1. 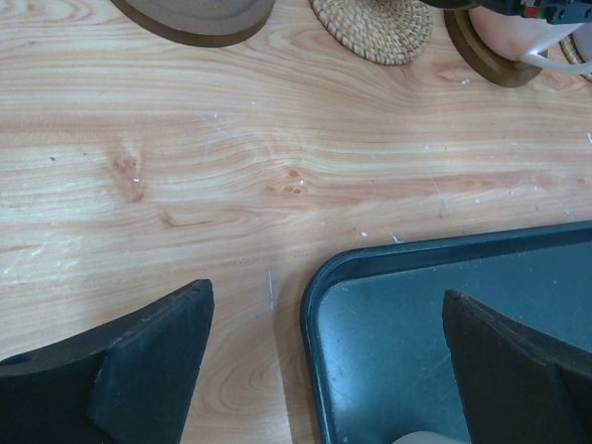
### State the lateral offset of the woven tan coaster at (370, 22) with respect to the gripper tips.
Right by 0.027 m

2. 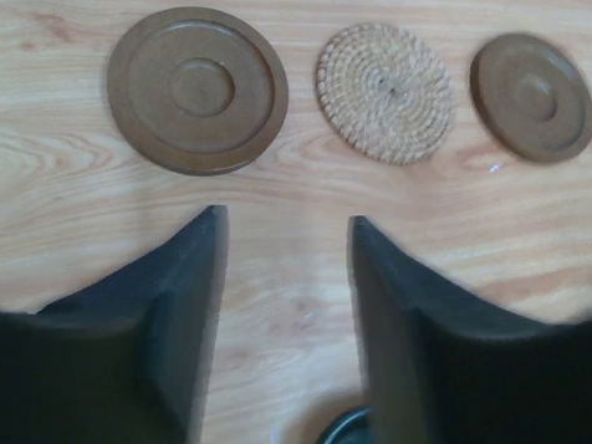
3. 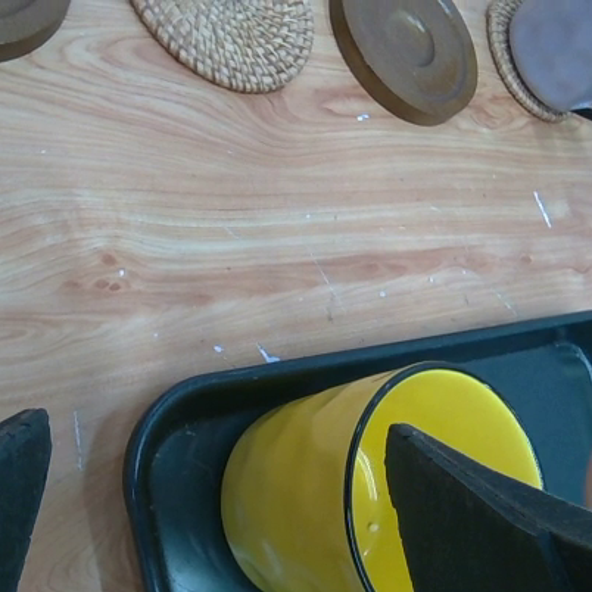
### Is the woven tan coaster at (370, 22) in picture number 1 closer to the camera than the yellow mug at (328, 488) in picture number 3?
No

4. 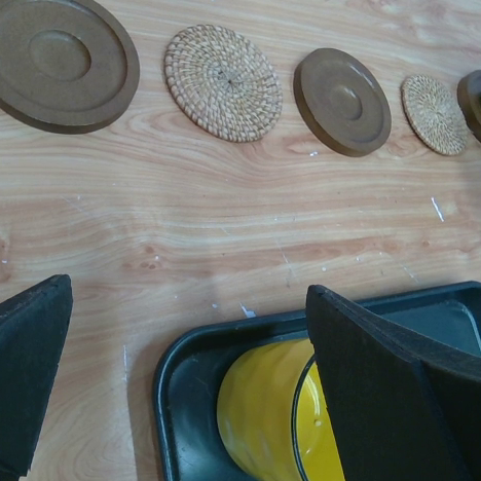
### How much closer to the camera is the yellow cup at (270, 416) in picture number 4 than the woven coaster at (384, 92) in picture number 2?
0.144 m

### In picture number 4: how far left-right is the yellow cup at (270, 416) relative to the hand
Right by 0.041 m

